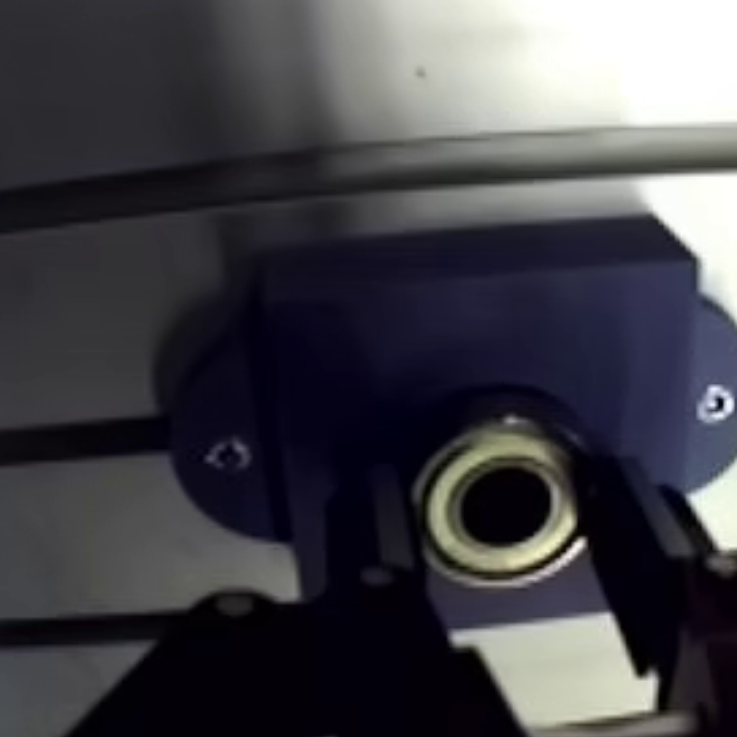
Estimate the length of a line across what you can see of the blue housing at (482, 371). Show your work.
Actual span: about 10.8 cm
Endpoints: (175, 455), (716, 309)
Span in the image = sqrt((716 - 175)^2 + (455 - 309)^2) = 560 px
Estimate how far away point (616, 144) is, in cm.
18.7
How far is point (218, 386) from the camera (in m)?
0.194
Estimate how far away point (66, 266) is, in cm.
19.1
